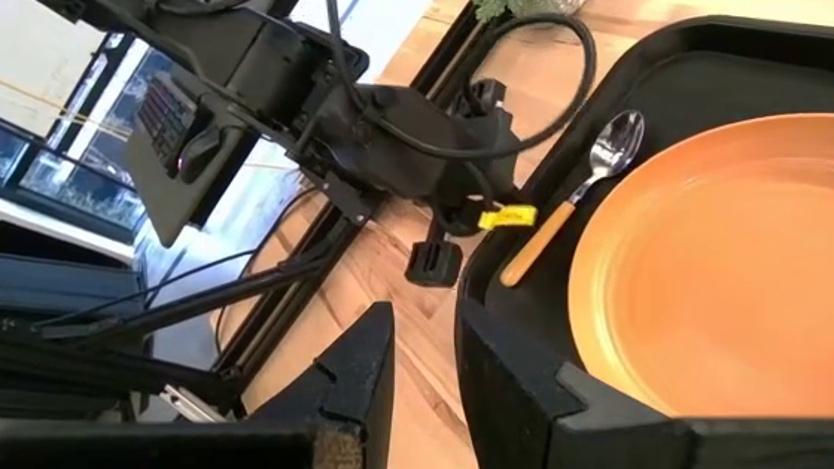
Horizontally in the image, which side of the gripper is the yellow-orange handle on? Right
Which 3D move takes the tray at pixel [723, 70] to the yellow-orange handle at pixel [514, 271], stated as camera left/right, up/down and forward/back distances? Left by 168 millimeters / down by 177 millimeters / forward by 50 millimeters
